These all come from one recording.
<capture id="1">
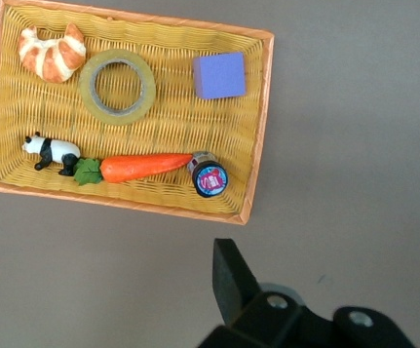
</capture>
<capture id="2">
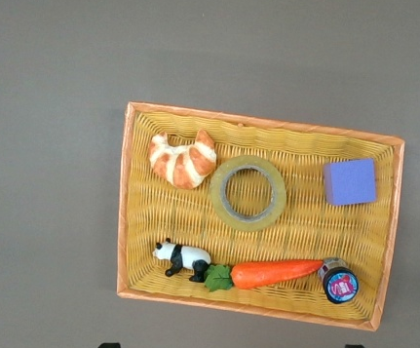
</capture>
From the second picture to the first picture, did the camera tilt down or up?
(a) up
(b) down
b
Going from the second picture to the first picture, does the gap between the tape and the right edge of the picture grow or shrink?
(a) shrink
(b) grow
b
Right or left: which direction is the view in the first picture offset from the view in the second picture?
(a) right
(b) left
a
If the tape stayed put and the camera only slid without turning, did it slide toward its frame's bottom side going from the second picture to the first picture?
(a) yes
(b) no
a
